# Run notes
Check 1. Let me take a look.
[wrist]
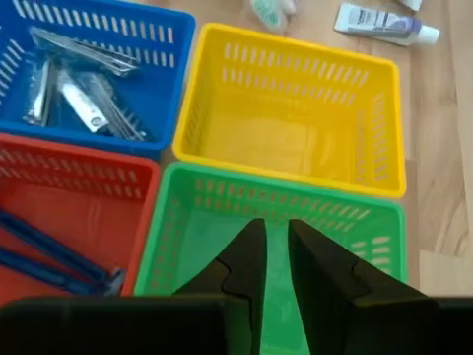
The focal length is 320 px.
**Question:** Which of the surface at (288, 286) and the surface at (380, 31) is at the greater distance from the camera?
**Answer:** The surface at (380, 31).

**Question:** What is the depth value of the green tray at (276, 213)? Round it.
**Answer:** 22 cm.

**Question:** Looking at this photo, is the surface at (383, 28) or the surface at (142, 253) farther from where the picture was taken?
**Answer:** The surface at (383, 28).

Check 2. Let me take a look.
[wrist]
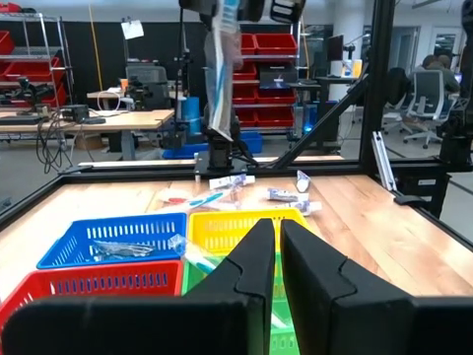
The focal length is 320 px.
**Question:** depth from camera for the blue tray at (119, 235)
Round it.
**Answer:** 43 cm.

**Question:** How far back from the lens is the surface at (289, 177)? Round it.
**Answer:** 74 cm.

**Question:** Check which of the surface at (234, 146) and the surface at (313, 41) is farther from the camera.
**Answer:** The surface at (313, 41).

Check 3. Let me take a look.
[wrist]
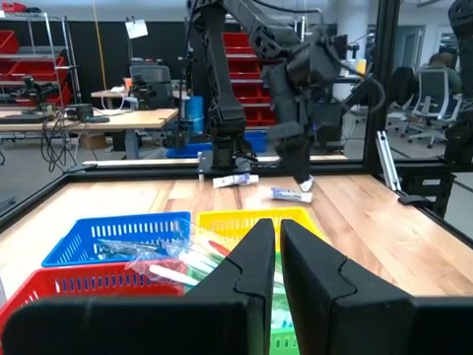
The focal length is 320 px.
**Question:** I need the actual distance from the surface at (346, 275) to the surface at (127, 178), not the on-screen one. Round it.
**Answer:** 75 cm.

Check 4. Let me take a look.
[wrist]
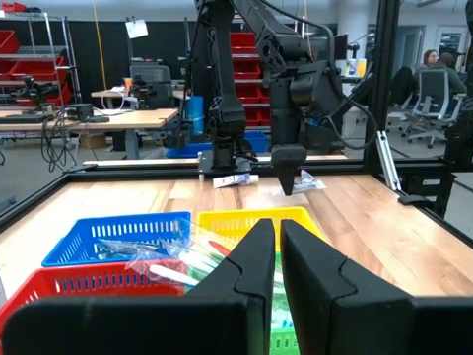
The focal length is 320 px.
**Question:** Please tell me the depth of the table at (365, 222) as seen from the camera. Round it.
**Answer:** 53 cm.

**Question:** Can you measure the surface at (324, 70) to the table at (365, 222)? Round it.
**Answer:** 26 cm.

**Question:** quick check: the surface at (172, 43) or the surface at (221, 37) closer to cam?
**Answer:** The surface at (221, 37).

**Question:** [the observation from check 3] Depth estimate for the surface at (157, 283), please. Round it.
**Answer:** 33 cm.

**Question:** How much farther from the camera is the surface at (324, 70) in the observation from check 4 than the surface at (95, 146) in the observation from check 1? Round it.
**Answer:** 28 cm.

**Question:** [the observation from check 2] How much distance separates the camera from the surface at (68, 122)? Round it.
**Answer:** 222 cm.

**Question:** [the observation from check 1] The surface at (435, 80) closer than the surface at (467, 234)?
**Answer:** Nope.

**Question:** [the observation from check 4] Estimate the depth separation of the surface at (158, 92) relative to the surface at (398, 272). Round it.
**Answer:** 219 cm.

